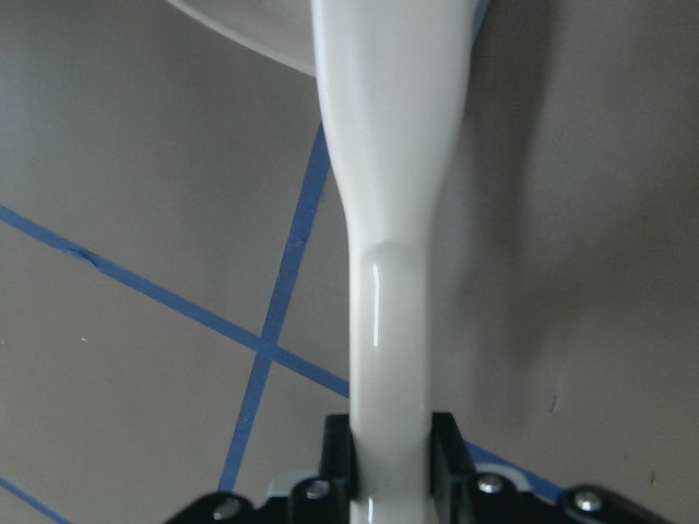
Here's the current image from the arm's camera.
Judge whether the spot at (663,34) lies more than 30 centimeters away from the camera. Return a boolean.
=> False
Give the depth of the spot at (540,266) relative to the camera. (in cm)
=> 20.9 centimeters
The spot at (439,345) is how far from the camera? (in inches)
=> 9.3 inches
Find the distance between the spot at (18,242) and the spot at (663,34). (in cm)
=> 34.6 centimeters
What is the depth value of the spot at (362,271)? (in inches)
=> 5.4 inches
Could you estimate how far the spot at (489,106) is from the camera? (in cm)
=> 19.5 centimeters
